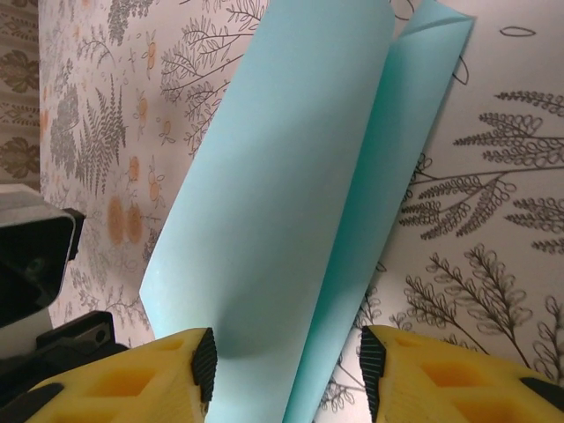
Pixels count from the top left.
How far do the arm's fingertips sit from the folded paper at pixel (282,203)?
=> Approximately 3.8 cm.
